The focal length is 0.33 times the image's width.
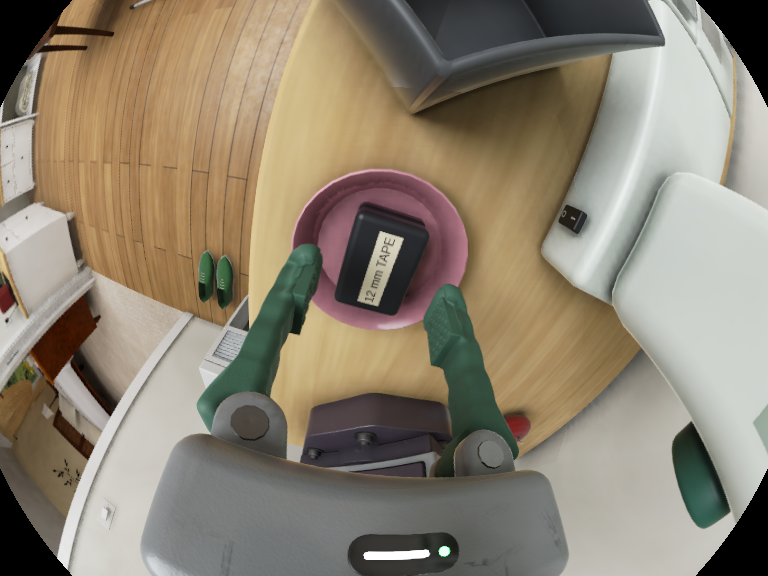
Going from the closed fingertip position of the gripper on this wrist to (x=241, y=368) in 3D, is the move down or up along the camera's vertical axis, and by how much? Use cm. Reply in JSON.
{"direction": "down", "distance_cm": 2.1}

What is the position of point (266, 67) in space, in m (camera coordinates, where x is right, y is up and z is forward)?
(-0.431, 0.809, 0.619)

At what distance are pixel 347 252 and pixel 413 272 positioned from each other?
42 millimetres

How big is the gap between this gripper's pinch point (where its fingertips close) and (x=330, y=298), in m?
0.069

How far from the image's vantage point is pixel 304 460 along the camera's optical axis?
28.1cm

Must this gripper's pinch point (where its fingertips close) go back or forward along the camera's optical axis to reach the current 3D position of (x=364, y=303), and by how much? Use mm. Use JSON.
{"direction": "forward", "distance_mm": 33}

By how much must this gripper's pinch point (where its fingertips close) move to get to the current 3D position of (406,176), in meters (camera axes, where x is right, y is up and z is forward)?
(0.017, 0.065, 0.002)

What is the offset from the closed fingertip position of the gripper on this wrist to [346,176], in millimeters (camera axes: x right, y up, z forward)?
(-18, 65, 2)

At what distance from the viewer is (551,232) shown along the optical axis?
0.545ft

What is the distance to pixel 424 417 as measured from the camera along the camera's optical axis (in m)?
0.266

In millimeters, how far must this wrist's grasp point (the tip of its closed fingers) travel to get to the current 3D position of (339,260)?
63

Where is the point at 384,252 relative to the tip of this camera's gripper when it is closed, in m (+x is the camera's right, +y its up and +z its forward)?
(0.004, 0.022, 0.013)

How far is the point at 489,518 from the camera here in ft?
0.105

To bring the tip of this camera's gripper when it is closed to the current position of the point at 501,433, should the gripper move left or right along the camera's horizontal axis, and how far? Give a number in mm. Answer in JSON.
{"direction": "right", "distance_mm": 42}

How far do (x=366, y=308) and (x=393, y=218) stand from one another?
0.063 m

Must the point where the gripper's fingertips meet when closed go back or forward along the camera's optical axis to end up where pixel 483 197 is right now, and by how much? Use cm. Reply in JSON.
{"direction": "forward", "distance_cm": 2.9}

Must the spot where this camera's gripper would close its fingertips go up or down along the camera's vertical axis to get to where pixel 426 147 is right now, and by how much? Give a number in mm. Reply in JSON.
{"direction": "up", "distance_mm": 92}

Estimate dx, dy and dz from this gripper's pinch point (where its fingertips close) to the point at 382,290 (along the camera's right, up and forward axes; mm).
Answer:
(3, -1, 27)

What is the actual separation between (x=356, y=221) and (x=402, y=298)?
5.9cm

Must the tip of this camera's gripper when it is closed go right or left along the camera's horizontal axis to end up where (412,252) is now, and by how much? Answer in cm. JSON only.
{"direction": "right", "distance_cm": 2.1}
